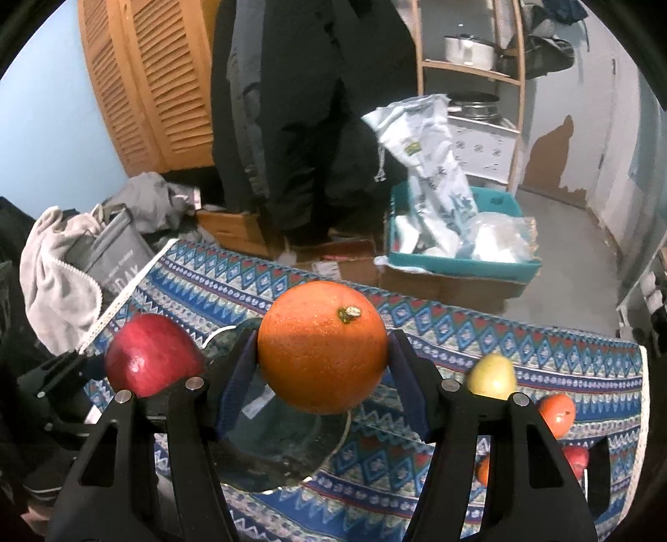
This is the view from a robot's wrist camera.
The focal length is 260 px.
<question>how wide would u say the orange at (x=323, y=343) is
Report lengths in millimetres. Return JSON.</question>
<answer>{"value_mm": 55}</answer>
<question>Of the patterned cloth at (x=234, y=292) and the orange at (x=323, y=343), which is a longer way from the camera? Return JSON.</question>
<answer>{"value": "patterned cloth"}</answer>
